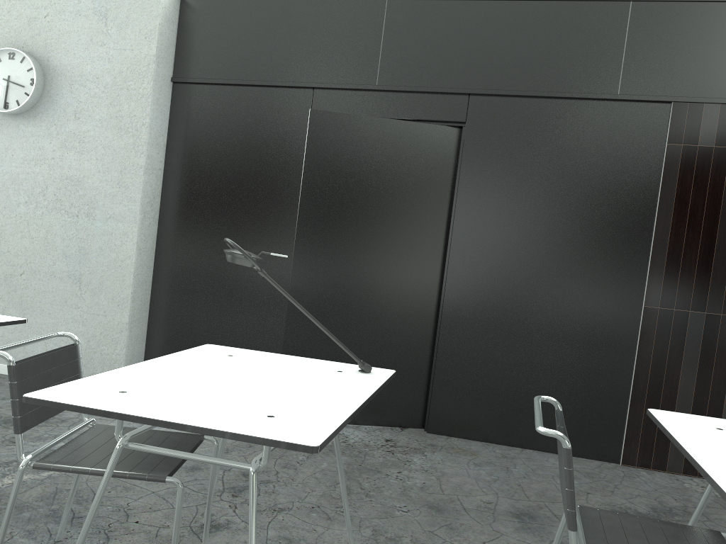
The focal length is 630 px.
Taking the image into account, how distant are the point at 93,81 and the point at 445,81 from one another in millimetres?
2185

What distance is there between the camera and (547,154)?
352 centimetres

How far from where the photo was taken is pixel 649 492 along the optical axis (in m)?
3.08

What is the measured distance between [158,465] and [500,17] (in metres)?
3.03

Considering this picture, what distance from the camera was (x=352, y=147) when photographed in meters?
3.62

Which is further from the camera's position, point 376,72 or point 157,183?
point 157,183

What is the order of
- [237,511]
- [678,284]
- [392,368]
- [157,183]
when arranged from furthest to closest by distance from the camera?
[157,183], [392,368], [678,284], [237,511]

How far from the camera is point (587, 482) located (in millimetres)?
3138

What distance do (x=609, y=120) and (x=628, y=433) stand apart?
172cm

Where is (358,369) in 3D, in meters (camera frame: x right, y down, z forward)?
(-0.02, 0.32, 2.08)

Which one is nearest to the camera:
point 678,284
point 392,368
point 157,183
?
point 678,284

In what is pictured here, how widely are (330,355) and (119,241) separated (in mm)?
1491

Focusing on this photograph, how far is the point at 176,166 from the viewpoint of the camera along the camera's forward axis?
403 centimetres

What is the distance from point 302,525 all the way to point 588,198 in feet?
7.48

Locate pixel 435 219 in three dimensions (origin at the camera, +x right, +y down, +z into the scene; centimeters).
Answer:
(43, -31, 369)

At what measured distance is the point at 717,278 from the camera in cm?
330

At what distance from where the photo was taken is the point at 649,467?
3.43m

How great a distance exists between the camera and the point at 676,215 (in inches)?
132

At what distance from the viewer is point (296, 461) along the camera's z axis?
9.96 ft

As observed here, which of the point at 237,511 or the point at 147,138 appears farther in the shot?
the point at 147,138

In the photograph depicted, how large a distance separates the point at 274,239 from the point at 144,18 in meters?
1.58

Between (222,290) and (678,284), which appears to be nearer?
(678,284)

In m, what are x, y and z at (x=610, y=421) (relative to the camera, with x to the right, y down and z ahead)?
(1.37, 0.83, 3.48)
